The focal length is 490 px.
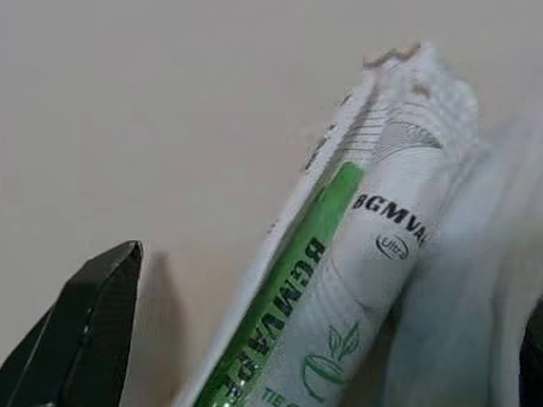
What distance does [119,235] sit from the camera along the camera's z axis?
0.397ft

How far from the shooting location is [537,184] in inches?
3.70

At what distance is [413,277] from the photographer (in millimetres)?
96

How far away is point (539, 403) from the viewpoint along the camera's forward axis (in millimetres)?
73

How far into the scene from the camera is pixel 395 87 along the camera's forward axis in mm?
102

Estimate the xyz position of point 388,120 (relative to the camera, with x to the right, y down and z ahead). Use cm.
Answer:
(2.3, -1.7, 9.9)

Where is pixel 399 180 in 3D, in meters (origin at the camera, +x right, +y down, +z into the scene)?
(0.023, -0.004, 0.091)

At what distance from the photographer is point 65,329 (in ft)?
0.246

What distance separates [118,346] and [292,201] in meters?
0.043

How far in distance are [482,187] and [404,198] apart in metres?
0.018

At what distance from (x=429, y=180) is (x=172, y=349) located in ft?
0.223

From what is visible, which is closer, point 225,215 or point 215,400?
point 215,400

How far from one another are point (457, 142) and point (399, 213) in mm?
20

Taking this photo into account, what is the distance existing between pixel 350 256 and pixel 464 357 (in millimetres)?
25

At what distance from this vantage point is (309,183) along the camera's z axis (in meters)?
0.098

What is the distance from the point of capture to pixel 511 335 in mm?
78

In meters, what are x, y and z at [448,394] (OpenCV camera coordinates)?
(0.029, 0.032, 0.083)

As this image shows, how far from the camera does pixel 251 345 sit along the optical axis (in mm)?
87

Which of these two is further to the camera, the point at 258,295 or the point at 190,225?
the point at 190,225

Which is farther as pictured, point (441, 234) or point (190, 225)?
point (190, 225)

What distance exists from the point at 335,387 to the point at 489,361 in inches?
0.99
